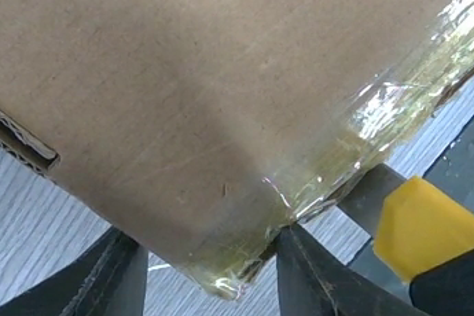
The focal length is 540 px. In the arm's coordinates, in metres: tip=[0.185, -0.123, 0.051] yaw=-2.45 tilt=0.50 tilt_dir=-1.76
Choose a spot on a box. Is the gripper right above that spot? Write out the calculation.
Box: at (199, 25)
Where the gripper would land: (209, 231)
Offset right in the picture ≈ -0.008 m
Offset up in the picture ≈ 0.065 m
Picture right, in the arm's axes = (cos(yaw), sin(yaw)) = (cos(-2.45), sin(-2.45)) = (-0.770, -0.638)
Picture up, in the arm's axes = (-sin(yaw), cos(yaw)) = (0.638, -0.770)
Move = offset right × picture right + offset up × picture up = -0.008 × (-0.770, -0.638) + 0.065 × (0.638, -0.770) = (0.048, -0.045) m
New position = tip + move = (0.185, -0.123) + (0.048, -0.045) = (0.233, -0.168) m
Distance to move = √(0.048² + (-0.045)²) = 0.066 m
Lined up (within 0.02 m)? 0.066 ≥ 0.02, so no
